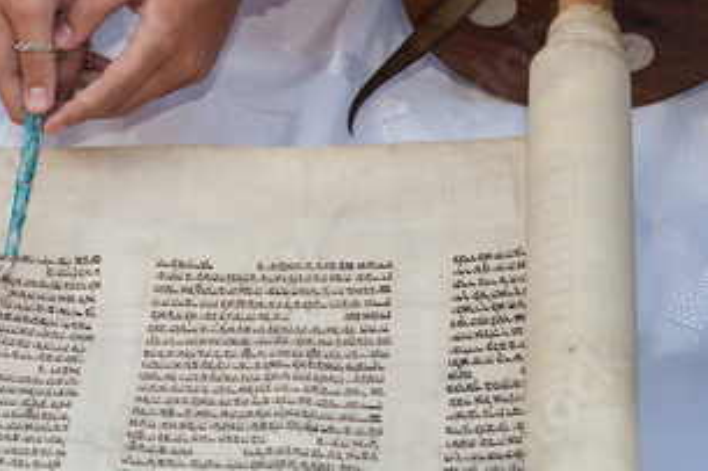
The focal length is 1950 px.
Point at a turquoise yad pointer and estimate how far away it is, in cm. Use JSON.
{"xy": [22, 196], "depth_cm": 112.3}
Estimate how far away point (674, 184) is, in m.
1.159
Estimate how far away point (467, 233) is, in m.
1.060
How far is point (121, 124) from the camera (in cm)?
122.1
